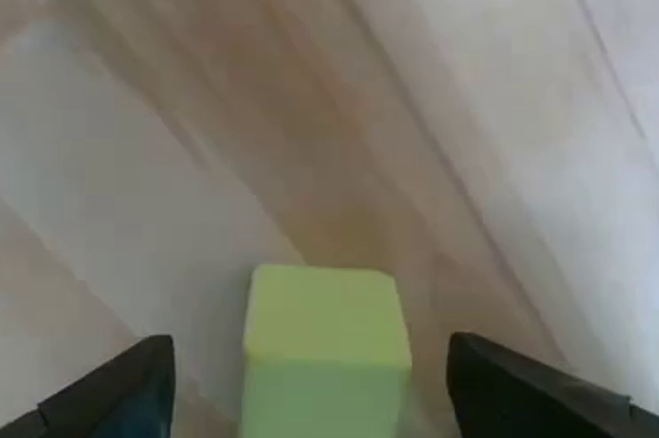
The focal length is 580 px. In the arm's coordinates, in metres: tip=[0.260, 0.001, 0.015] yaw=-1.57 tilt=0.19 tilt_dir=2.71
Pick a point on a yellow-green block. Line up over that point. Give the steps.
Yellow-green block: at (324, 405)
Where the gripper would land: (318, 358)
Offset right in the image ≈ 0.001 m
Offset up in the image ≈ 0.000 m
Image right, in the arm's axes = (cos(yaw), sin(yaw)) = (cos(-1.57), sin(-1.57)) = (0.001, -1.000)
Image up, in the arm's axes = (-sin(yaw), cos(yaw)) = (1.000, 0.001)
Move = offset right × image right + offset up × image up = 0.001 × (0.001, -1.000) + 0.000 × (1.000, 0.001) = (0.000, -0.001) m
New position = tip + move = (0.260, 0.001) + (0.000, -0.001) = (0.260, 0.000) m
Distance to move = √(0.000² + (-0.001)²) = 0.001 m
Lined up before the move (within 0.02 m)? 0.001 < 0.02, so yes
